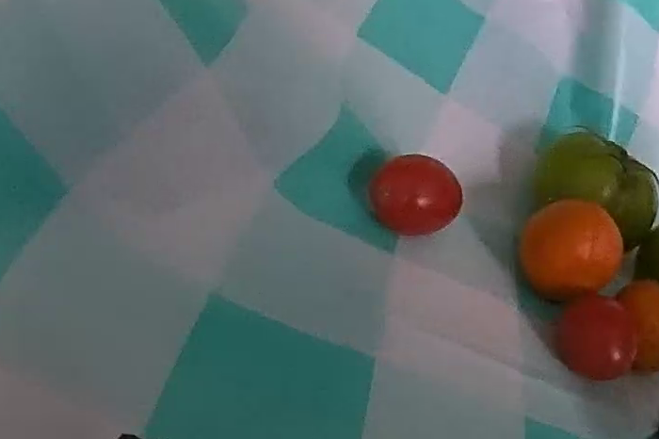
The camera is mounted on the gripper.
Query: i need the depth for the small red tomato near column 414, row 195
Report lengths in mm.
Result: Approximately 226 mm.
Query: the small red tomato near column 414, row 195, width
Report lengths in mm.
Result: Approximately 35 mm.
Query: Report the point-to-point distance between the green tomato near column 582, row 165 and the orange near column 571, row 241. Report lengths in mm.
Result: Approximately 50 mm.
